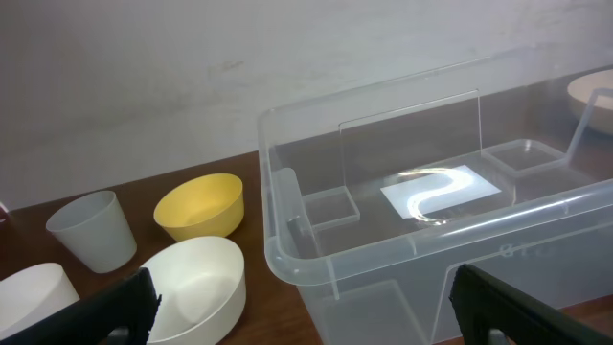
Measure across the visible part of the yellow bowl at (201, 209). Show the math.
Real size ≈ 11.3 cm
Edge pixels: (154, 212), (242, 202)
Size in the image = √((242 − 154)² + (212 − 202)²) = 89 px
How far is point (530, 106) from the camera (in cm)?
42.2
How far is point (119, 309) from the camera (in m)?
0.077
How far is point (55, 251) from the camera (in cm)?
46.6
